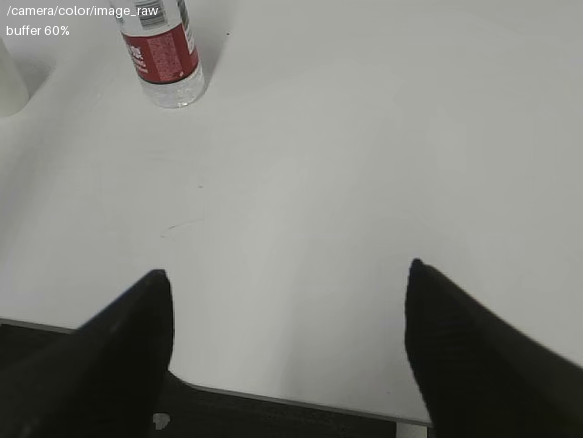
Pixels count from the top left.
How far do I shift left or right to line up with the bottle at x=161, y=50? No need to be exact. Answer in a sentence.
The TCP must translate sideways to align with the bottle at x=161, y=50, by 11 cm left.
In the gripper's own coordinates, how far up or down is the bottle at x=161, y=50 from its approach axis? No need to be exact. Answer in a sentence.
Relative to where the jaws point in the wrist view, the bottle at x=161, y=50 is 3 cm up.
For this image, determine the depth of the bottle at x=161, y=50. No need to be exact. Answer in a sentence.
From where the picture was taken, the bottle at x=161, y=50 is about 39 cm away.
